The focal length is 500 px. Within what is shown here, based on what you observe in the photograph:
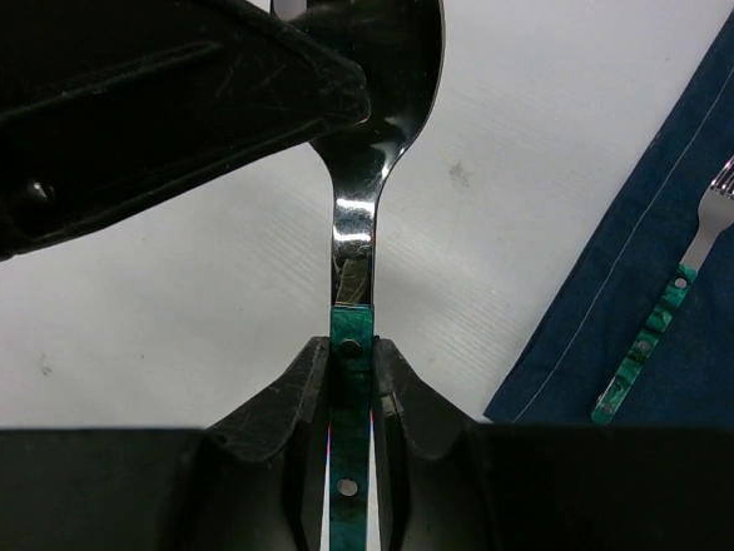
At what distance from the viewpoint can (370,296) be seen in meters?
0.134

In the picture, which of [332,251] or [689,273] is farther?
[689,273]

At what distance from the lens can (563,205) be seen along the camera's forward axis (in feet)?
1.128

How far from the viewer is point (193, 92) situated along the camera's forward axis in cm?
9.5

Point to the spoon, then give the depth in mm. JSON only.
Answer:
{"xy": [352, 218], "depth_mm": 131}

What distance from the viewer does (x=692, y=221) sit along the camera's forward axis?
0.327 meters

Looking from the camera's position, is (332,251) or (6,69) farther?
(332,251)

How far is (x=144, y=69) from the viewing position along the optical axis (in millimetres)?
90

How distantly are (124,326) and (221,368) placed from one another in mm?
88

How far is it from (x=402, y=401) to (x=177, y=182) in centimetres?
6.4

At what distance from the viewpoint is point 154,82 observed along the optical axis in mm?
92

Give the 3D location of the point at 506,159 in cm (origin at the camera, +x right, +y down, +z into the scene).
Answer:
(10.0, -8.3, 35.6)

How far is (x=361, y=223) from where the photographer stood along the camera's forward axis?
0.431 feet

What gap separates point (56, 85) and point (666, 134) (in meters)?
0.369

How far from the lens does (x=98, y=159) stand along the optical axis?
0.093 metres

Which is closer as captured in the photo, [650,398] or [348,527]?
[348,527]

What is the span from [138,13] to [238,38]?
0.059 ft

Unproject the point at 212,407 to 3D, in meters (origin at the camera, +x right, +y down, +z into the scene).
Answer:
(-0.113, 0.096, 0.355)
